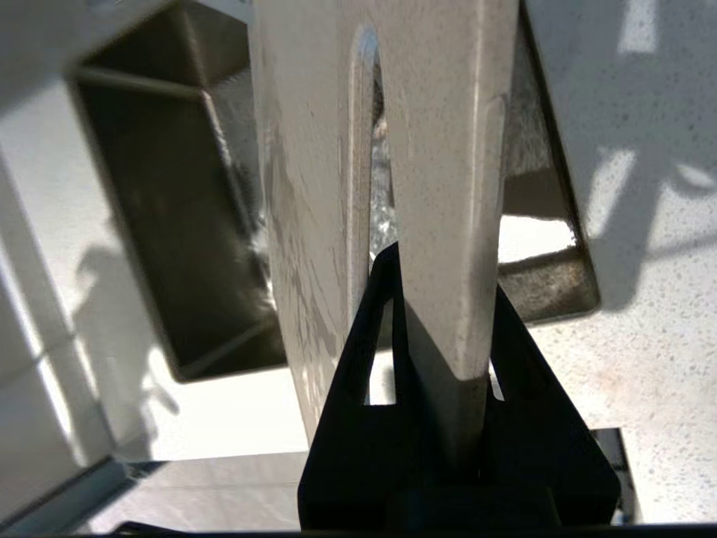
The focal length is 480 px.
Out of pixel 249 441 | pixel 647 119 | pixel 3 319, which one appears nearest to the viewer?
pixel 647 119

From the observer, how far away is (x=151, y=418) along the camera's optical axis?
648 millimetres

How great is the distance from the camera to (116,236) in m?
0.65

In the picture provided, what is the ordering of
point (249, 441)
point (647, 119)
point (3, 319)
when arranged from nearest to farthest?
point (647, 119)
point (249, 441)
point (3, 319)

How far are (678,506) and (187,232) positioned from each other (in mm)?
695

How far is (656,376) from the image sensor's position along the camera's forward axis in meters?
0.36

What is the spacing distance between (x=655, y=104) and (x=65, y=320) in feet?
2.55

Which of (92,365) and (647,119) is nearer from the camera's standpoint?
(647,119)

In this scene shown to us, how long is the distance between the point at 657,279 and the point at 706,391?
0.309 ft

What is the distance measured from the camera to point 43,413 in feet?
2.32

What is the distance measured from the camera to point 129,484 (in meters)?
0.75

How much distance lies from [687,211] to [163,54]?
2.083ft

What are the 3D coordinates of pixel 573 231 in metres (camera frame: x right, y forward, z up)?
(0.172, 0.378, 0.030)

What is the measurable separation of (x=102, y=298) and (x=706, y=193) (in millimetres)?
701

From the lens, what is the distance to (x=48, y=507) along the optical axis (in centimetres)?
66.2

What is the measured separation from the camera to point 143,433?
2.171ft

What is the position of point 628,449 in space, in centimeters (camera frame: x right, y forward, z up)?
(22.1, 38.2, -14.8)

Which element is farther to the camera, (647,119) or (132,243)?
(132,243)

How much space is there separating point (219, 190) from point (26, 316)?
33.6 cm

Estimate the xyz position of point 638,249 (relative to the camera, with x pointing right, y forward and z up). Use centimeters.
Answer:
(21.3, 35.7, 1.5)

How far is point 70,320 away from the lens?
0.72 meters

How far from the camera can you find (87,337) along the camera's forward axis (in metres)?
0.70

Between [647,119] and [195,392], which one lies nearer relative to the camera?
[647,119]
